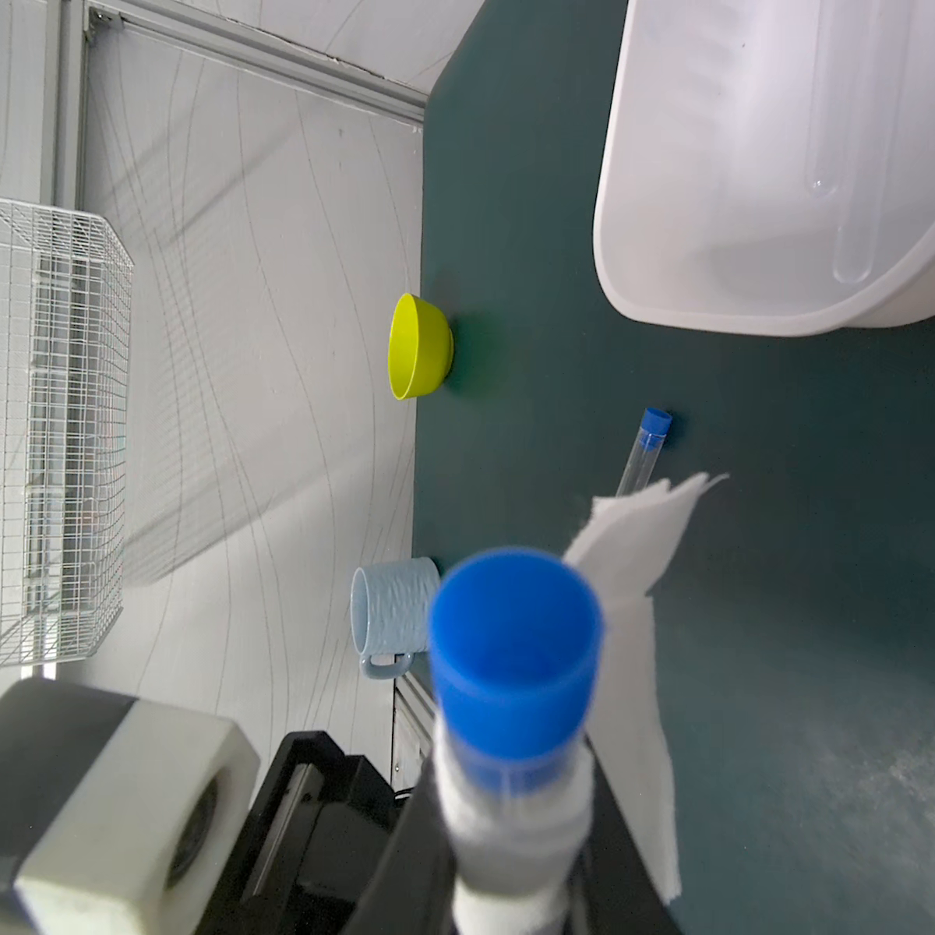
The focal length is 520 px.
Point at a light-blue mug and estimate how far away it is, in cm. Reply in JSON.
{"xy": [390, 616], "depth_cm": 55.2}
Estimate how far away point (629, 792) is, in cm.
10.7
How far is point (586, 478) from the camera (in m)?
0.367
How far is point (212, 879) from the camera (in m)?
0.105
